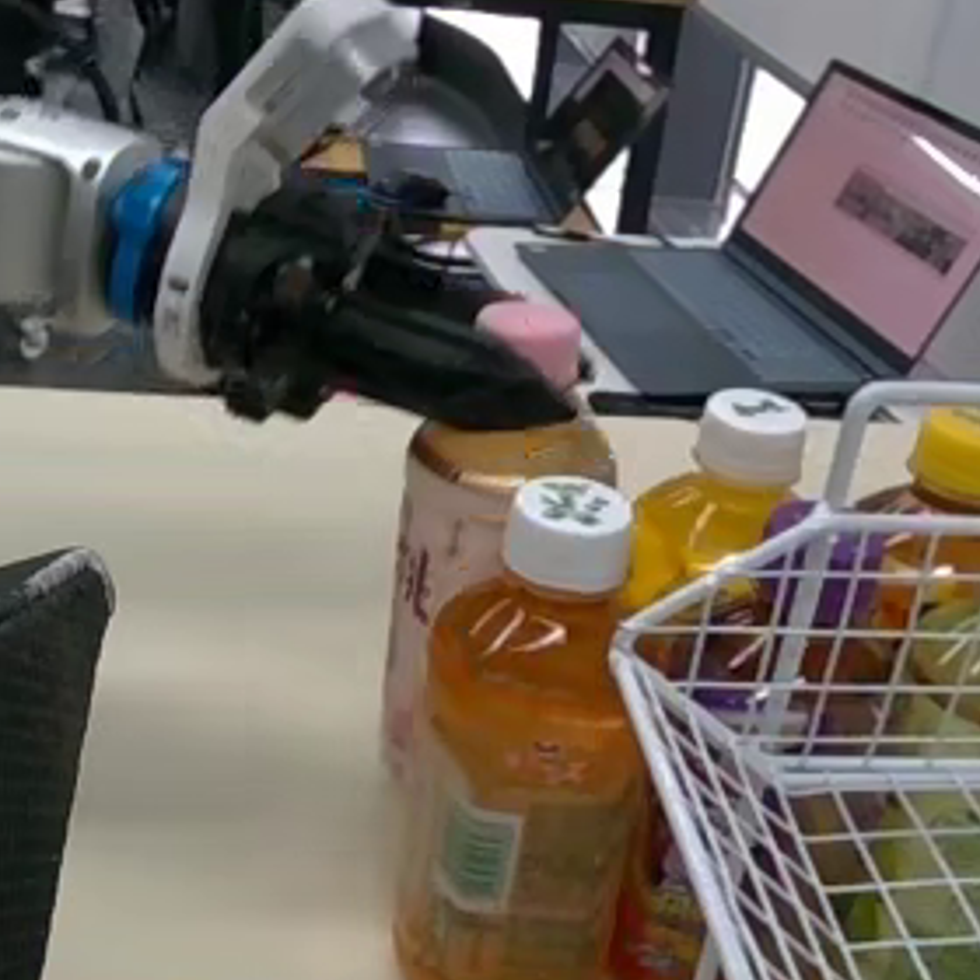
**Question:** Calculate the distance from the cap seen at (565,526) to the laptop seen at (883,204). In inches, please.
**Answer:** Roughly 39.9 inches in a straight line.

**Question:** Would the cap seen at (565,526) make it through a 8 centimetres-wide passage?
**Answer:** Yes

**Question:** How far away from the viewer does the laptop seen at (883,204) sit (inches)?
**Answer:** Maybe 49.1 inches.

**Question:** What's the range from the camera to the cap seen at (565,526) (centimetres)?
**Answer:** I'd estimate 33.1 centimetres.

